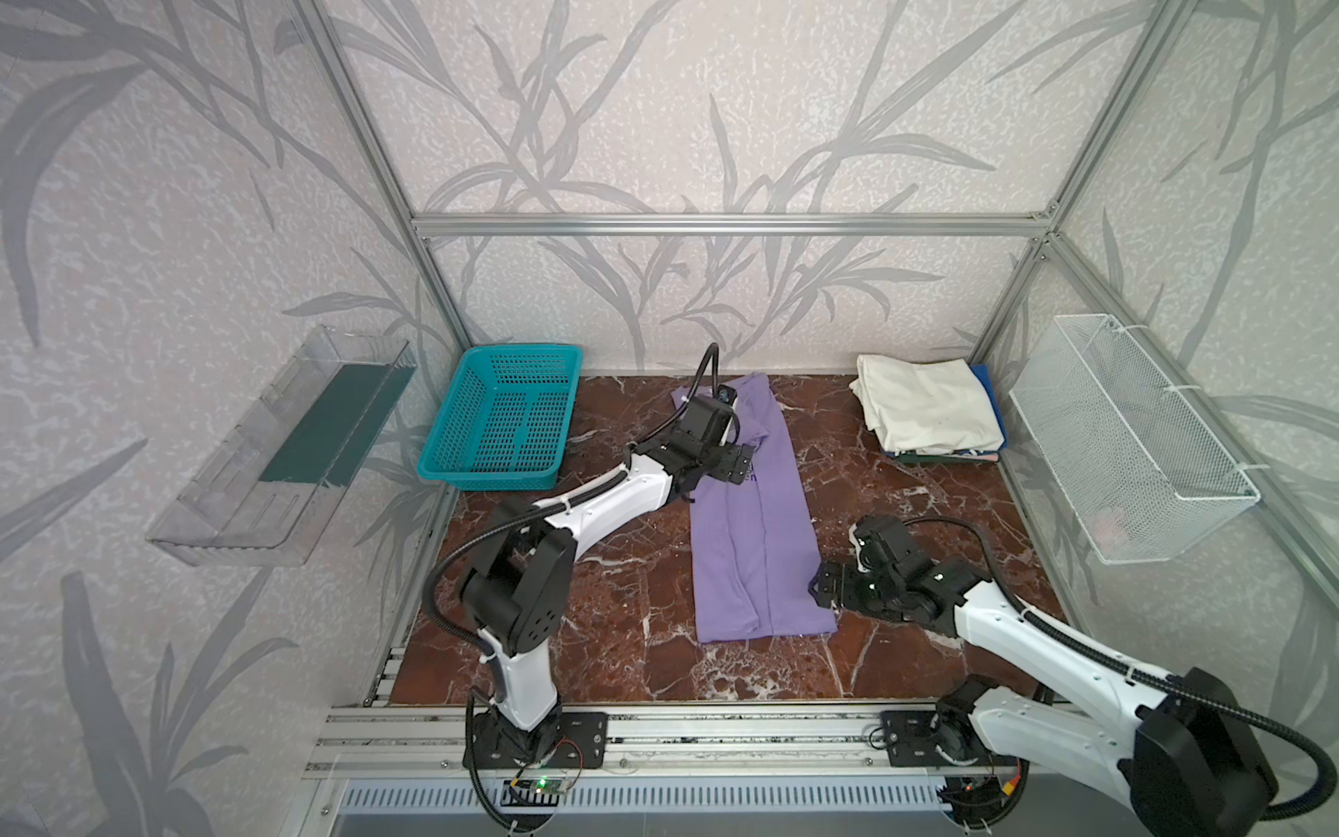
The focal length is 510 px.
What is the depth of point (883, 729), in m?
0.754
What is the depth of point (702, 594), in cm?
88.8
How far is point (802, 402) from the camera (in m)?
1.195
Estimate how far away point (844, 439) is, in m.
1.130
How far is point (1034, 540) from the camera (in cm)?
101.2
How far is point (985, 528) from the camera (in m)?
0.984
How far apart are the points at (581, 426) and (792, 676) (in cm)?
66.0
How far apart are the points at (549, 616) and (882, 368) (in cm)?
87.6
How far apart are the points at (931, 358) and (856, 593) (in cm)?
73.0
